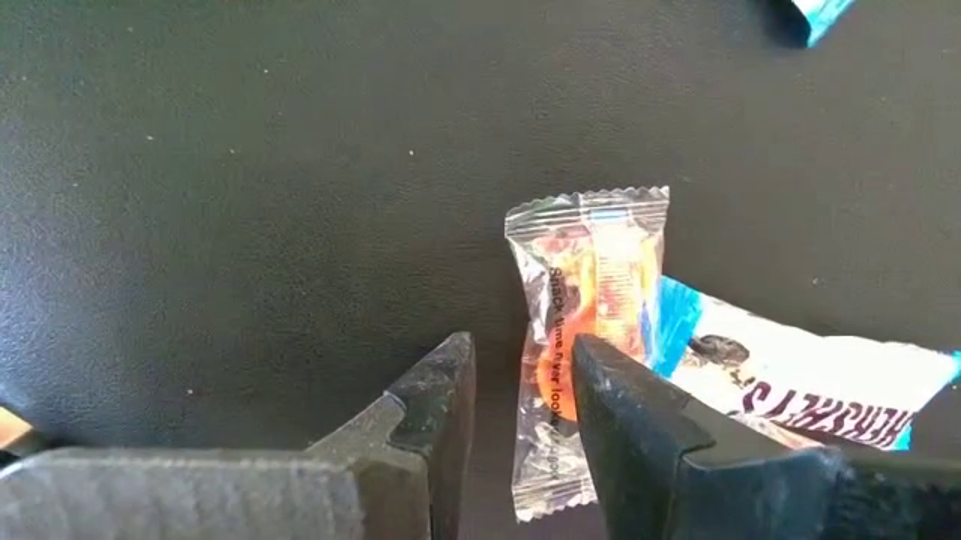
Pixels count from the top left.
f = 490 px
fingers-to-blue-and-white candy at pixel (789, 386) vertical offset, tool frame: 1.5 centimetres down
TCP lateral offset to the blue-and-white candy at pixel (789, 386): 6.9 centimetres to the right
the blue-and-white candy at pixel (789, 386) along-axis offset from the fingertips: 1.2 centimetres
